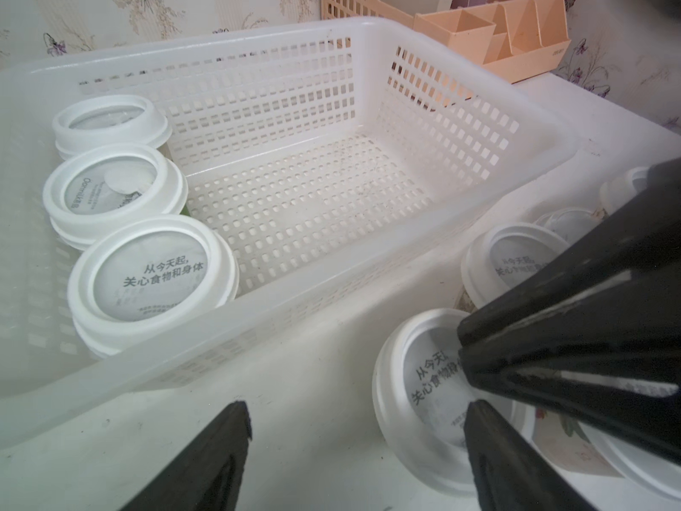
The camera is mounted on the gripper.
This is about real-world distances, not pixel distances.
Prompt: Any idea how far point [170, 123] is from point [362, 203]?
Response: Around 186 millimetres.

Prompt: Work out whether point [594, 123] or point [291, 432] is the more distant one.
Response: Point [594, 123].

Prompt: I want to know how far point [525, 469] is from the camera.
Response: Around 62 millimetres.

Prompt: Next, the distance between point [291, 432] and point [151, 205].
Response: Around 150 millimetres.

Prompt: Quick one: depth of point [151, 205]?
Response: Around 173 millimetres.

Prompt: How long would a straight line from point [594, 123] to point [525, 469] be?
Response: Around 535 millimetres.

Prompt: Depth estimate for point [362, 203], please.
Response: Around 290 millimetres.

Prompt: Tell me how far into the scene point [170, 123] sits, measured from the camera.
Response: Around 265 millimetres.

